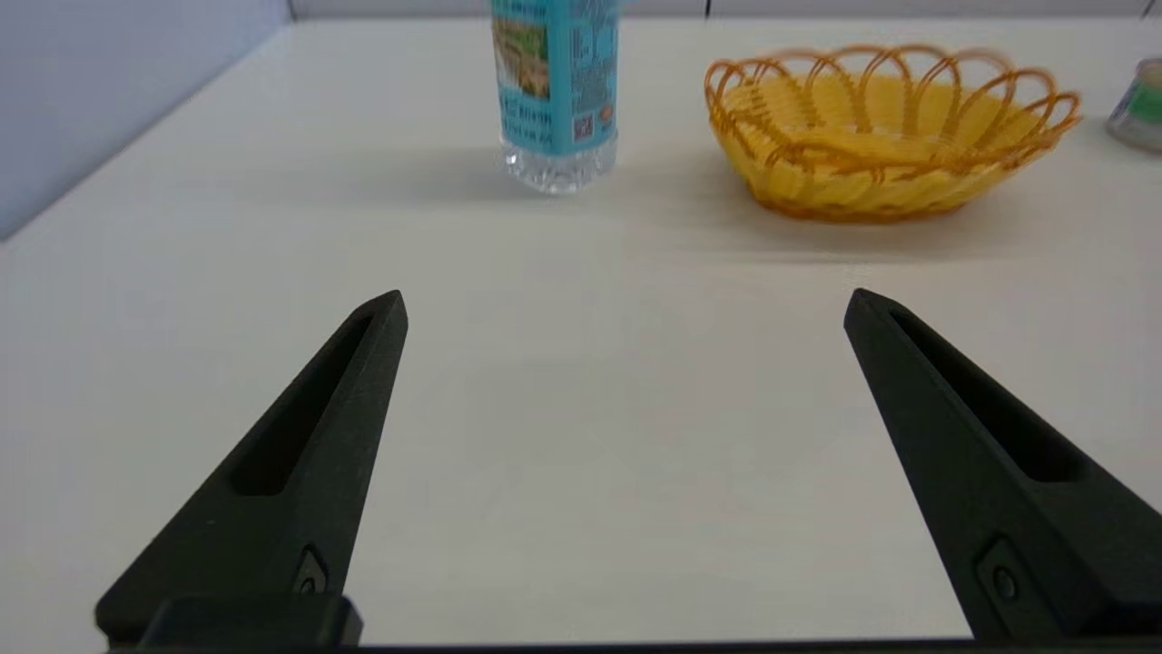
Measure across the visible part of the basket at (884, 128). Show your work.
Real size ≈ 16.3 cm
Opposite edges: (715, 136), (1067, 131)
Apparent size = √((1067 − 715)² + (136 − 131)²) = 352 px
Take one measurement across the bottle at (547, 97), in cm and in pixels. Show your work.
Real size ≈ 6.1 cm
Opposite edges: (498, 97), (616, 97)
Apparent size = 616 − 498 = 118 px
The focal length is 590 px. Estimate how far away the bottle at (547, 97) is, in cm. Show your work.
Distance from the camera = focal length × real size / apparent size = 590 × 6.1 / 118 = 30.5 cm
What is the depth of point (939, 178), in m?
0.276
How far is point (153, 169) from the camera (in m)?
0.357
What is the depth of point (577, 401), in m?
0.223
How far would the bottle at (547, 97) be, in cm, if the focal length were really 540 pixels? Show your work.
Distance from the camera = focal length × real size / apparent size = 540 × 6.1 / 118 = 27.9 cm
